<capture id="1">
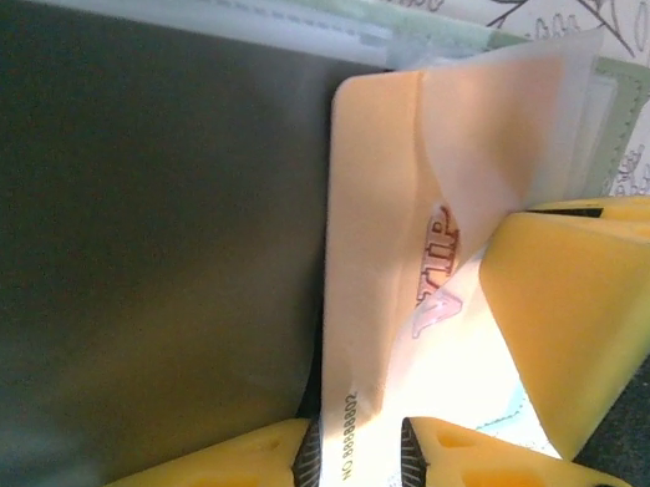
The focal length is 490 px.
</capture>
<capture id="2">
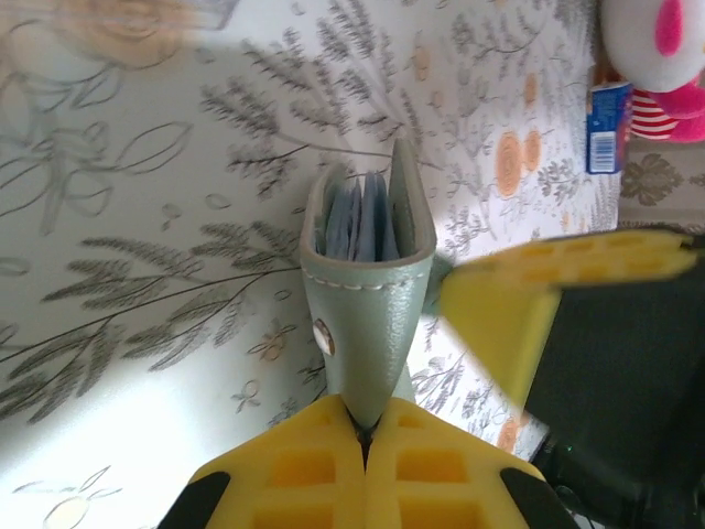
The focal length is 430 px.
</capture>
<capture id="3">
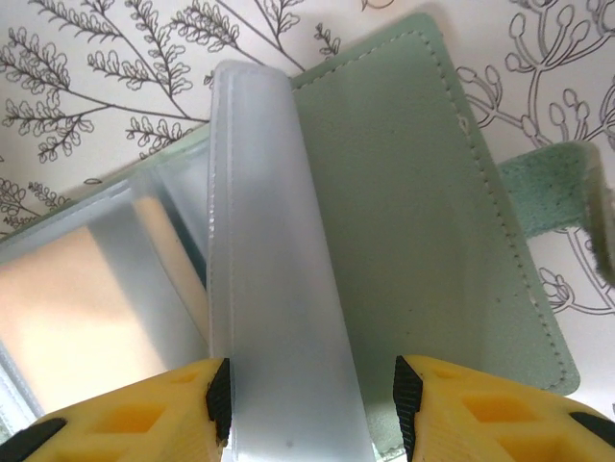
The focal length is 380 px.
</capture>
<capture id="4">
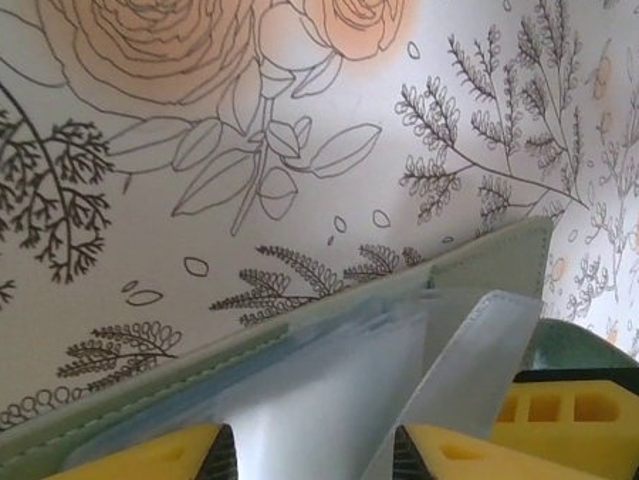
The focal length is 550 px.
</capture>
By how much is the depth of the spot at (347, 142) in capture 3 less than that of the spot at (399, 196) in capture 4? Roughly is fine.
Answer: 31 mm
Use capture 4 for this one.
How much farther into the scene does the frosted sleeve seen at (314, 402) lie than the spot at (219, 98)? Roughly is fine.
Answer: 27 mm
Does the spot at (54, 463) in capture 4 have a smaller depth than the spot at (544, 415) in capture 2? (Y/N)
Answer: Y
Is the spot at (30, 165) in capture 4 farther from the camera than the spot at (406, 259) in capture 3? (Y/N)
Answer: N
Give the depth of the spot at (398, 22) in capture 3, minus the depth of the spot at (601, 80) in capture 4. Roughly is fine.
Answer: -95 mm
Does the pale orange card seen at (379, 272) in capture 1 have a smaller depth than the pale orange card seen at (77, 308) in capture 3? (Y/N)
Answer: Y
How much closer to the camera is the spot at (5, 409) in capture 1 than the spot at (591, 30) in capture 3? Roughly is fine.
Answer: 27 mm
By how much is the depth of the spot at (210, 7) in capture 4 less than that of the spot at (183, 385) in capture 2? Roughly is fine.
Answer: 30 mm
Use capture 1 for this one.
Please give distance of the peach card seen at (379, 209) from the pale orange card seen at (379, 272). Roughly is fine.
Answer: 11 mm
